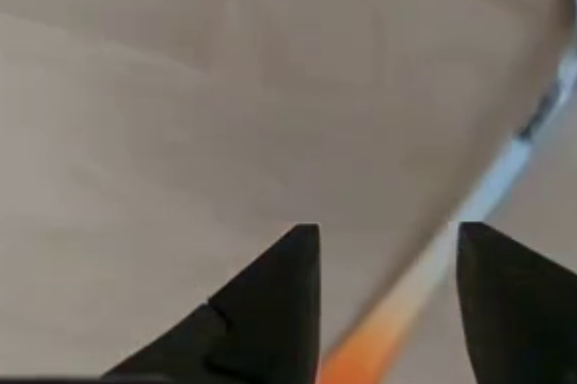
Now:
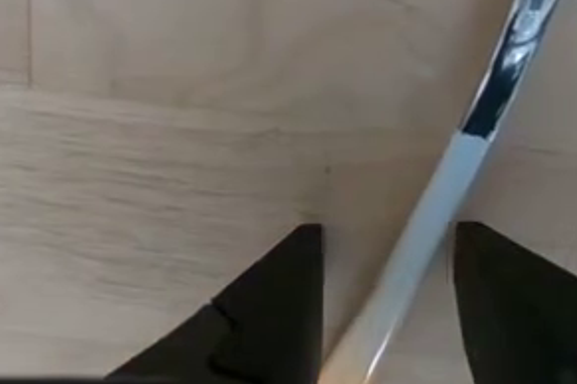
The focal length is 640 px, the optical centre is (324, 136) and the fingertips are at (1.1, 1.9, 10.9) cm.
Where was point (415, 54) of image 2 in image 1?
[489, 80]
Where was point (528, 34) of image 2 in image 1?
[569, 78]
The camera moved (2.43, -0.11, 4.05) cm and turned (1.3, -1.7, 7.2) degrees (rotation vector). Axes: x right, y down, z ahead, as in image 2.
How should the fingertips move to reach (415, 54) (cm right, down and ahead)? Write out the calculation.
Match in image 1: (489, 80)
Lens distortion: small
Without the rotation = (489, 80) rotated by (-1.3, 1.7, -7.2) degrees = (502, 73)
Parallax in x = 502 − 415 = 87 px
Pixels from centre = 502 − 324 = 178 px
Depth = (focal length × move right − pixels from centre × move ahead) / parallax = (640 × 2.43 − 178 × 4.05) / 87 = (1555.2 − 720.9) / 87 = 834.3 / 87 = 9.6 cm
Right of the camera = (x − centre x) × depth / focal length = (415 − 324) × 9.6 / 640 = 1.4 cm
Down from the camera = (y − centre y) × depth / focal length = (54 − 136) × 9.6 / 640 = -1.2 cm
Offset = (right, down, depth) − fingertips = (1.4, -1.2, 9.6) − (1.1, 1.9, 10.9) = (0.3, -3.1, -1.3) cm
Between the fingers? no
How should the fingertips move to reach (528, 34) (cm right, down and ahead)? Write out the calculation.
Match in image 1: (569, 78)
Lens distortion: small
Without the rotation = (569, 78) rotated by (-1.3, 1.7, -7.2) degrees = (582, 60)
Parallax in x = 582 − 528 = 54 px
Pixels from centre = 582 − 324 = 258 px
Depth = (focal length × move right − pixels from centre × move ahead) / parallax = (640 × 2.43 − 258 × 4.05) / 54 = (1555.2 − 1044.9) / 54 = 510.3 / 54 = 9.5 cm
Right of the camera = (x − centre x) × depth / focal length = (528 − 324) × 9.5 / 640 = 3.0 cm
Down from the camera = (y − centre y) × depth / focal length = (34 − 136) × 9.5 / 640 = -1.5 cm
Offset = (right, down, depth) − fingertips = (3.0, -1.5, 9.5) − (1.1, 1.9, 10.9) = (1.9, -3.4, -1.4) cm
Between the fingers? no
